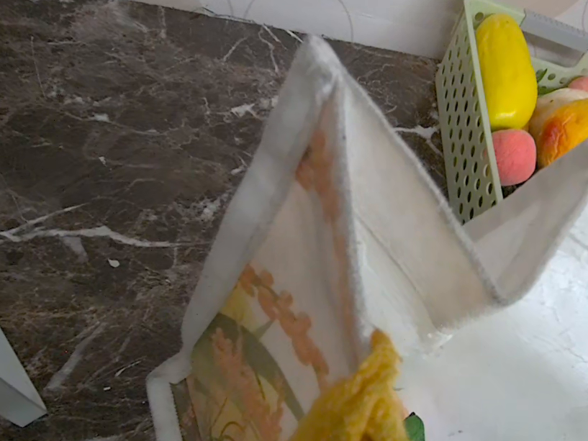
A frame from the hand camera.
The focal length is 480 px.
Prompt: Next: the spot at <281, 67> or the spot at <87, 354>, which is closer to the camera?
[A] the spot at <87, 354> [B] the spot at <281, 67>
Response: A

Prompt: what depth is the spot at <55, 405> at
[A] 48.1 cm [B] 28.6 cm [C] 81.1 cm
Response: B

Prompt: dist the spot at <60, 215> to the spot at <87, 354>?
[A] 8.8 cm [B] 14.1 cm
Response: A

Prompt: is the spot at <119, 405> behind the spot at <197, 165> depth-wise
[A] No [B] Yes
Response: A

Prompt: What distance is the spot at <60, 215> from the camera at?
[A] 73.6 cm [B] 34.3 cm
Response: B

